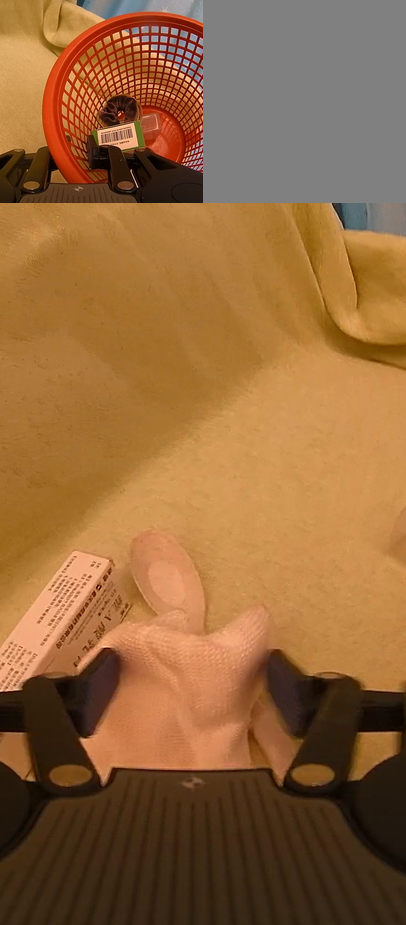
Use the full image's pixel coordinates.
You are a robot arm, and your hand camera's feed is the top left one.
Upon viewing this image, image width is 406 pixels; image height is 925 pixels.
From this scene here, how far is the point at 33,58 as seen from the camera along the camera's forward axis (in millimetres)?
419

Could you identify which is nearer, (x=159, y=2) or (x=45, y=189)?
(x=45, y=189)

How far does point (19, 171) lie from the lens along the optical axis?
67 millimetres

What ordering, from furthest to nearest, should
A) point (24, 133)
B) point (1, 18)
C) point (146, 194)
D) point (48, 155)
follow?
point (1, 18) > point (24, 133) > point (48, 155) > point (146, 194)

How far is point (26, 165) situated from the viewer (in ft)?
0.25

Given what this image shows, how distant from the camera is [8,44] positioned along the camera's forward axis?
41.6 cm

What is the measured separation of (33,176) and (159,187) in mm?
54

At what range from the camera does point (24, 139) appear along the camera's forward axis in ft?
0.69

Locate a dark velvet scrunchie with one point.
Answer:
(117, 110)

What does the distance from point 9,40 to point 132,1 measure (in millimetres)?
458

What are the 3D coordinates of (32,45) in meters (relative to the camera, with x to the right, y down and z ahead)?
(-0.230, -0.199, 0.500)

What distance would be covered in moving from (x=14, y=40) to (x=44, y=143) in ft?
1.36

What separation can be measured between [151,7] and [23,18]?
0.47 m

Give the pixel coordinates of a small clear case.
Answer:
[150,124]

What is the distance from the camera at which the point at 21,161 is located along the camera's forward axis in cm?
7.2

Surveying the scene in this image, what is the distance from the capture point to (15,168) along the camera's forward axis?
0.209ft

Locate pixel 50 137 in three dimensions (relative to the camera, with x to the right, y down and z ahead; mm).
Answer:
(-31, 22, 94)

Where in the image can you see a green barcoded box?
(117, 136)

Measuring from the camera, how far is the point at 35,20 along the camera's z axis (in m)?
0.50

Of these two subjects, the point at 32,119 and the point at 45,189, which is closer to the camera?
the point at 45,189

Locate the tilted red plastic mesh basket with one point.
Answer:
[186, 55]
